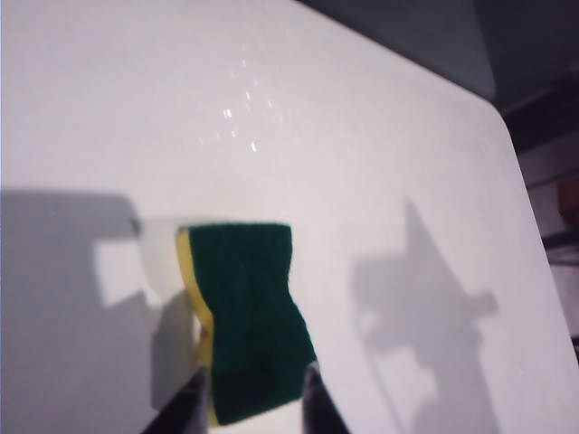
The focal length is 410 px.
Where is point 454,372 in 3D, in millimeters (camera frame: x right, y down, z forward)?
(139, 136, 364)

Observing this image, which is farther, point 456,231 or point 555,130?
point 555,130

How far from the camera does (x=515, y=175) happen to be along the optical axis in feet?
1.893

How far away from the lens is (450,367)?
1.186ft

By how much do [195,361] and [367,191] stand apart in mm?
210

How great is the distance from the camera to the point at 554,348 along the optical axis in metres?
0.494

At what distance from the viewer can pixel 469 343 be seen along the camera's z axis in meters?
0.389

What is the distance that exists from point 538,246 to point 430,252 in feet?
0.833

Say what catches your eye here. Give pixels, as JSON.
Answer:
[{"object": "sponge", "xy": [249, 316]}]

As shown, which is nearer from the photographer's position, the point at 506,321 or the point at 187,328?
the point at 187,328

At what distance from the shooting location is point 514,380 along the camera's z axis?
0.419 m

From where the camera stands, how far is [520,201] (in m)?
0.561

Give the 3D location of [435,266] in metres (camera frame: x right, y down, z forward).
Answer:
(0.132, 0.046, 0.392)

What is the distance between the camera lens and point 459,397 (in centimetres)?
35.8

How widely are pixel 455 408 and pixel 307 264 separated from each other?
18.9 centimetres

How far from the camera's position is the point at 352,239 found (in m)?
0.331

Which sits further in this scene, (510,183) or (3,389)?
(510,183)

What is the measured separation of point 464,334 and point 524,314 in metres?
0.131
